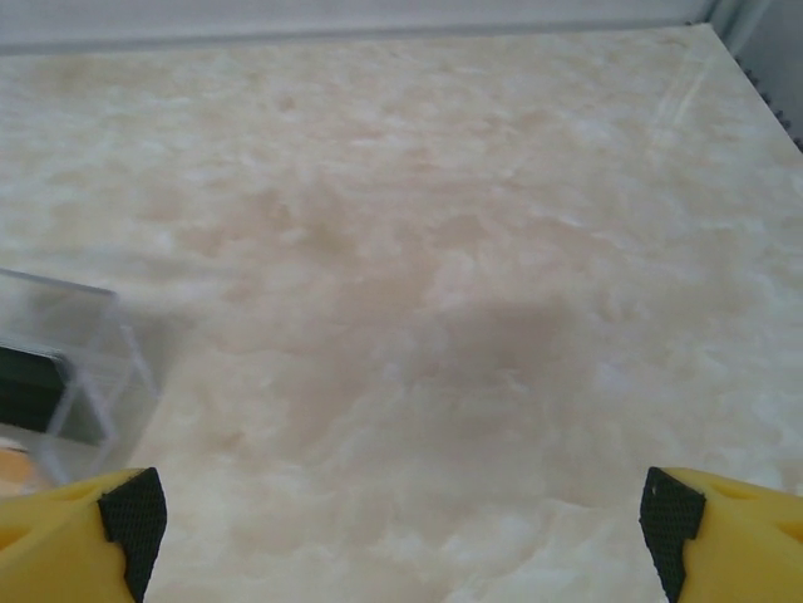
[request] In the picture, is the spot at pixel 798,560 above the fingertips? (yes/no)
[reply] No.
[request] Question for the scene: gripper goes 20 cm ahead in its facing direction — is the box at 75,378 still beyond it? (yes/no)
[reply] no
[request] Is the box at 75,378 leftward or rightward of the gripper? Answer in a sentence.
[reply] I'm going with left.
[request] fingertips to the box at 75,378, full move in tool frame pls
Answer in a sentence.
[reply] You'd move 13.3 cm to the left, 4.1 cm down and 9.9 cm forward.
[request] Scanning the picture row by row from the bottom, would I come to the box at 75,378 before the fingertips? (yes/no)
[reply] No.
